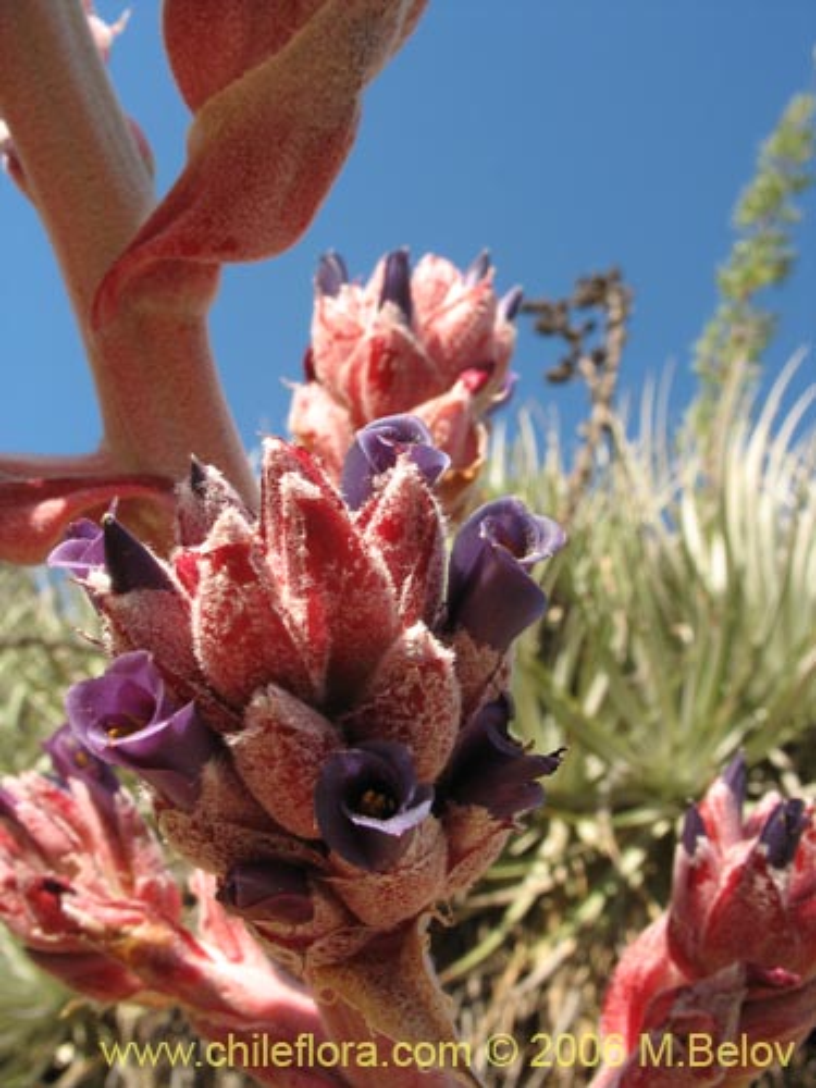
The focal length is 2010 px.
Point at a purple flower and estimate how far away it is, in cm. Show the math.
Pixel: (142, 727)
Edges: (90, 680), (199, 780)
Size in the image = sqrt((199 - 90)^2 + (780 - 680)^2) = 148 px
True size: about 2.3 cm
Depth = focal length * true size / size in the image = 2010 * 2.3 / 148 = 31.2 cm
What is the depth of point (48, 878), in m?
0.420
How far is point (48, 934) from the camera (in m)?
0.419
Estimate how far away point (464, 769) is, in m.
0.329
